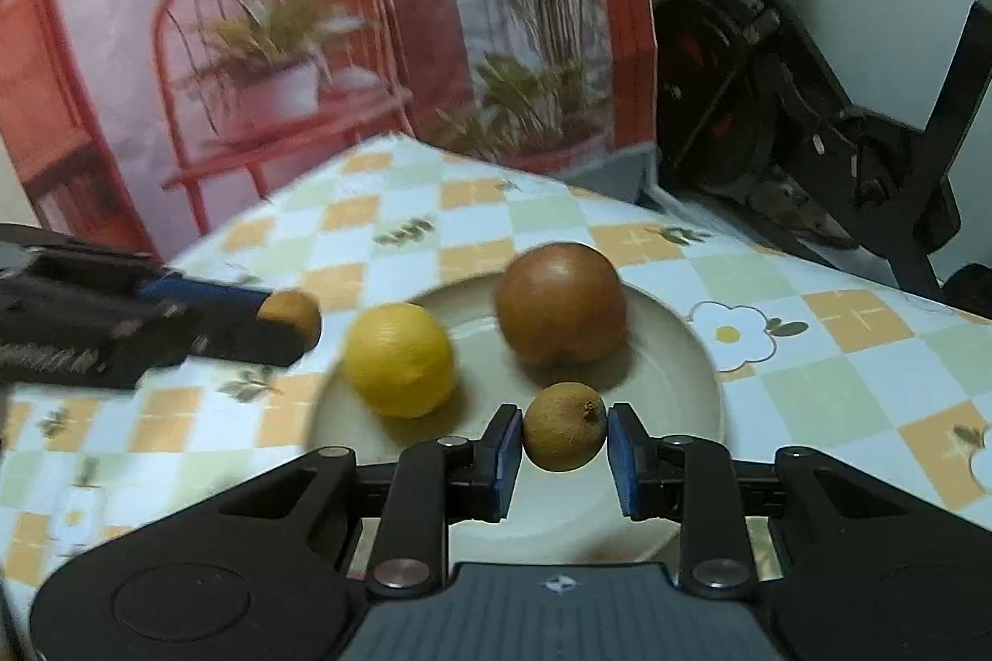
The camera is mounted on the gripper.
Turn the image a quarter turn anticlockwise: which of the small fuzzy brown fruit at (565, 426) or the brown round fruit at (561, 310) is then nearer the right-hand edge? the small fuzzy brown fruit
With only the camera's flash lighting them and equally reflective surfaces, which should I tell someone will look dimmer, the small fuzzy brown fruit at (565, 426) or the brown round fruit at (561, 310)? the brown round fruit
